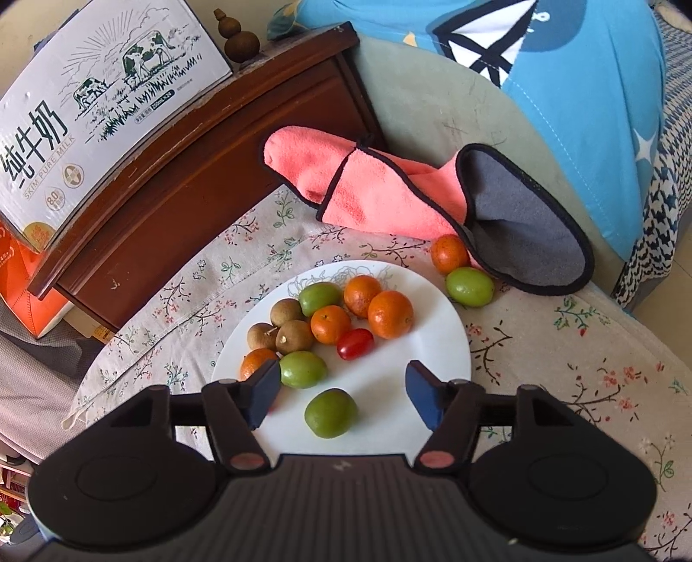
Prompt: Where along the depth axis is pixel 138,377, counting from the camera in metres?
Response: 0.337 metres

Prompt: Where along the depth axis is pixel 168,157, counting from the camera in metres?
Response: 0.271 metres

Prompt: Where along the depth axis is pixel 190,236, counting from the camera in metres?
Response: 0.348 metres

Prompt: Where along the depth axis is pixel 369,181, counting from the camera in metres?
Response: 0.305 metres

